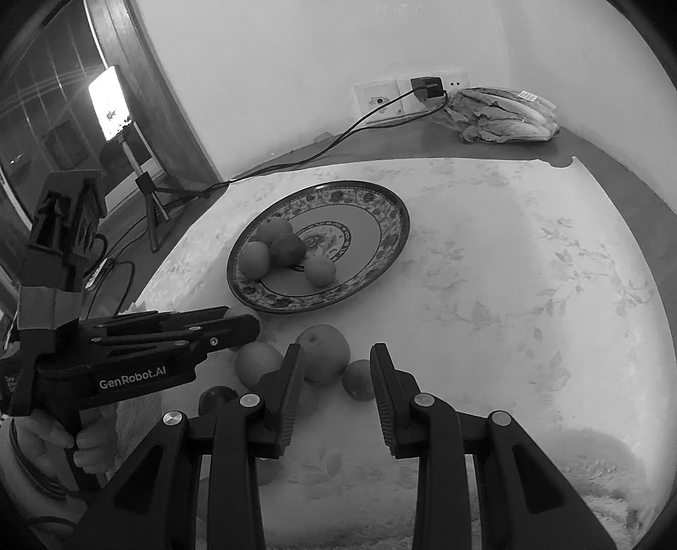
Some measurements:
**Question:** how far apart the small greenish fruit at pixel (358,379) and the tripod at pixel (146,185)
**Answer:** Close to 51.3 cm.

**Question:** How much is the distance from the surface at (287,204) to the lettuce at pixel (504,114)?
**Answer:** My estimate is 36.4 cm.

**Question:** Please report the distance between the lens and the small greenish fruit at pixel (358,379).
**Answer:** It's about 13.7 cm away.

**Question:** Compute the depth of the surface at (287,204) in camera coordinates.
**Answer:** Approximately 29.0 cm.

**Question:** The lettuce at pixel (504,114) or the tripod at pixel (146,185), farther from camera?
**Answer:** That's the tripod.

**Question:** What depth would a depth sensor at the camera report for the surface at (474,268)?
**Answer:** The surface at (474,268) sits about 18.1 cm away.

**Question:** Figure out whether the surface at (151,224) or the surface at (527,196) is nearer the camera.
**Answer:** Should be the surface at (527,196).

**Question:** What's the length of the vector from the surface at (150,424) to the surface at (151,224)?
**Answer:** 38.2 cm or so.

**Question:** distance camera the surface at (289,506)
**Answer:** Approximately 11.0 cm.

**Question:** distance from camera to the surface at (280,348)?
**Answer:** The surface at (280,348) sits about 18.6 cm away.

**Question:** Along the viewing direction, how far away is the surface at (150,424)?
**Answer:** Somewhere near 15.3 cm.

